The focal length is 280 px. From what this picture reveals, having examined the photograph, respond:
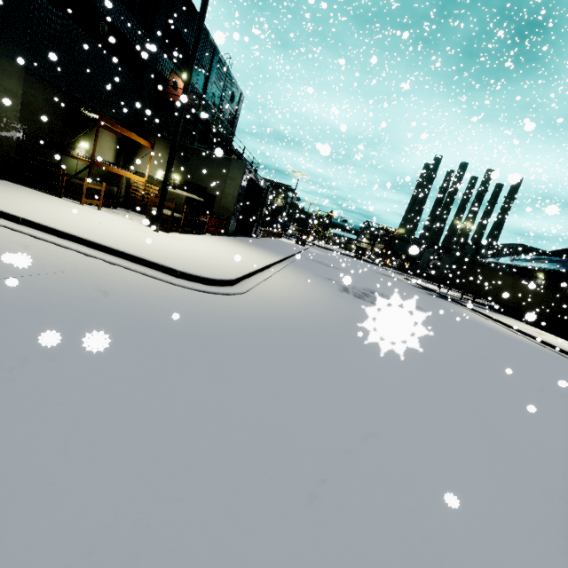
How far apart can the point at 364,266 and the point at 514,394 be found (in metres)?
37.8

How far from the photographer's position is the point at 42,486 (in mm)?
1726

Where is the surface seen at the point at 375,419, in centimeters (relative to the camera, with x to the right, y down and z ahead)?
(114, 168, 353)

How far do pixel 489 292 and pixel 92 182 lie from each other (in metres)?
32.8

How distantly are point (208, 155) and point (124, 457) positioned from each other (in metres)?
19.7

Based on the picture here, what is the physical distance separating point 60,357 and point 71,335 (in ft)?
1.63

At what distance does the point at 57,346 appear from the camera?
303cm

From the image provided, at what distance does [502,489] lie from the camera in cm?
298

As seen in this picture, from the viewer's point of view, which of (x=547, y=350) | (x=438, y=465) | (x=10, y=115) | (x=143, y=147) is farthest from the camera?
(x=143, y=147)

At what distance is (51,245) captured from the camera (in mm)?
6438

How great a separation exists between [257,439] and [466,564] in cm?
176

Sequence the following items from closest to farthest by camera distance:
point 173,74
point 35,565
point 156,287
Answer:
point 35,565
point 156,287
point 173,74

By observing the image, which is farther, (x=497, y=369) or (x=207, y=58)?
(x=207, y=58)

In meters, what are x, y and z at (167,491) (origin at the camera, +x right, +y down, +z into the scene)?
(-0.79, 1.41, 1.93)

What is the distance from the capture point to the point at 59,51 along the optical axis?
1336 cm

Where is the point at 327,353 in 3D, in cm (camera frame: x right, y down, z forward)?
(79, 126, 512)

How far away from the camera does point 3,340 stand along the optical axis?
2.87m

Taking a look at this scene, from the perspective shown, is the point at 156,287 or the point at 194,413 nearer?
the point at 194,413

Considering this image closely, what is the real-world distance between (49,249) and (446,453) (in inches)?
312

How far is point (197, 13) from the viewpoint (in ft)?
70.1

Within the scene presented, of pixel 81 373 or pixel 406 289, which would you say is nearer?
pixel 81 373

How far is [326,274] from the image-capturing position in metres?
17.4

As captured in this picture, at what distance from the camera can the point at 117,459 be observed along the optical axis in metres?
2.04
